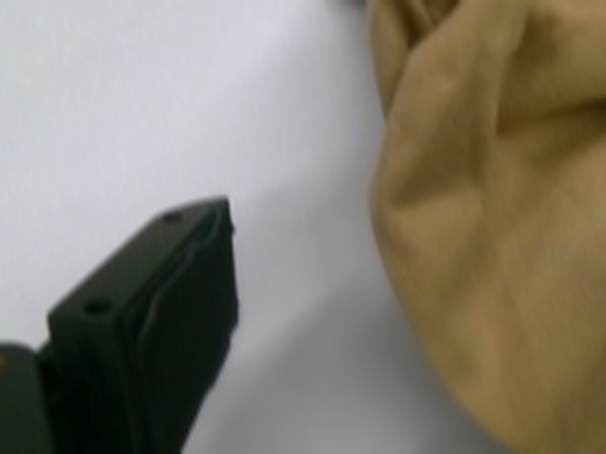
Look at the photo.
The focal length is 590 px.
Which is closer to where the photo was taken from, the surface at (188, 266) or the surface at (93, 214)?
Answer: the surface at (188, 266)
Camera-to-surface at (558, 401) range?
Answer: around 96 mm
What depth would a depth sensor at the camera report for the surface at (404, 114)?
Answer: around 100 mm
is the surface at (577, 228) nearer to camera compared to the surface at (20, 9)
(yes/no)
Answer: yes
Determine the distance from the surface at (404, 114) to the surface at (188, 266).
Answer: around 45 mm
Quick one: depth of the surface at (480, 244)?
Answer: around 106 mm
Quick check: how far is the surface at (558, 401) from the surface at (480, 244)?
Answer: around 31 mm
